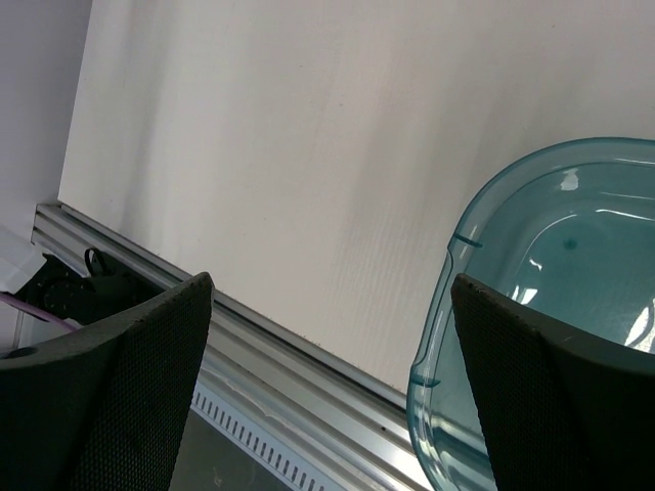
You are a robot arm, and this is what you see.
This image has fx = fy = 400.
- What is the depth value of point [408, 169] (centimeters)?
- 35.7 centimeters
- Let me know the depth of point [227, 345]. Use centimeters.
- 46.5 centimeters
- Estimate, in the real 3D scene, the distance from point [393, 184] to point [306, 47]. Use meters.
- 0.179 meters
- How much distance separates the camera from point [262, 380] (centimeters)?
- 43.8 centimeters
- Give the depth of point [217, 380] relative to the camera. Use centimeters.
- 47.3 centimeters
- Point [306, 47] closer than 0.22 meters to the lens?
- No
